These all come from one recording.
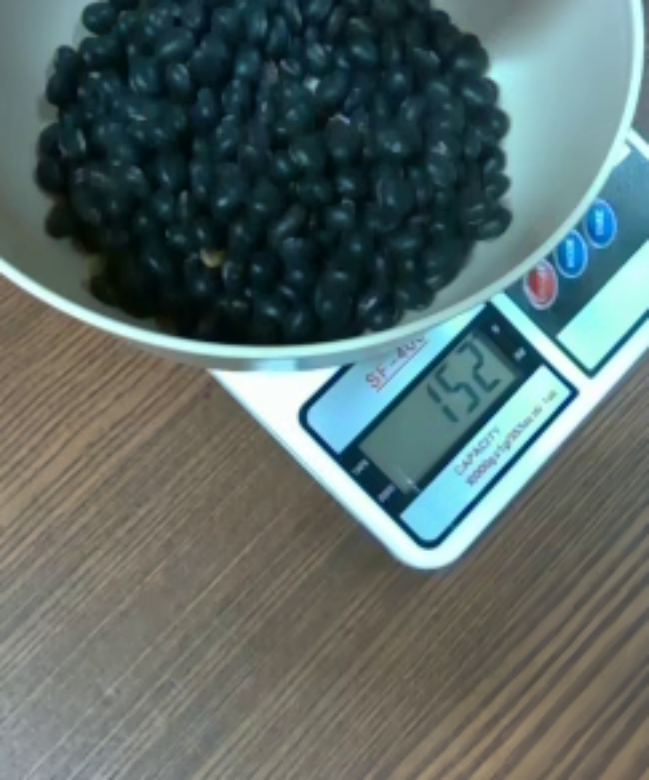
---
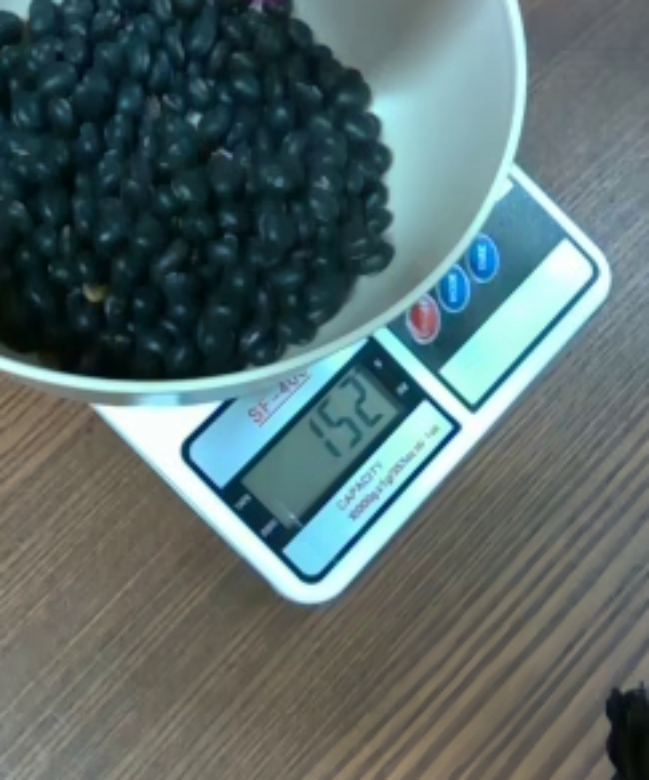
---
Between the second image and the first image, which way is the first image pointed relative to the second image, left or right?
left
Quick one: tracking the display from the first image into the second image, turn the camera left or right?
left
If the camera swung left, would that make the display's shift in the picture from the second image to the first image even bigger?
yes
